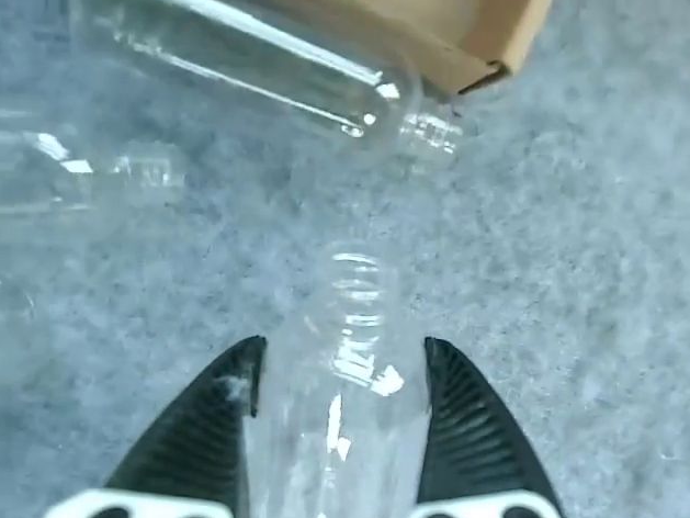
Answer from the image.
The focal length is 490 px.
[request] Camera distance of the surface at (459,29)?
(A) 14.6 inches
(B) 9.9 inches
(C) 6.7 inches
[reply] (C)
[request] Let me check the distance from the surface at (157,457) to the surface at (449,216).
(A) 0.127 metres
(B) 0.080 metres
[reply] (A)
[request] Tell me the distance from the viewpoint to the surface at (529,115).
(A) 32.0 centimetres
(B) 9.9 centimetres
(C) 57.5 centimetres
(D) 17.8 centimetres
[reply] (D)
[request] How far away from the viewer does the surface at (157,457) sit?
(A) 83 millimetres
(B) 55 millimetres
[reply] (A)
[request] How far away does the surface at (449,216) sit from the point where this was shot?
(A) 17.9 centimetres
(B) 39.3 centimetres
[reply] (A)
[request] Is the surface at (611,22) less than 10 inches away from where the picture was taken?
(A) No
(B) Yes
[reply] (B)
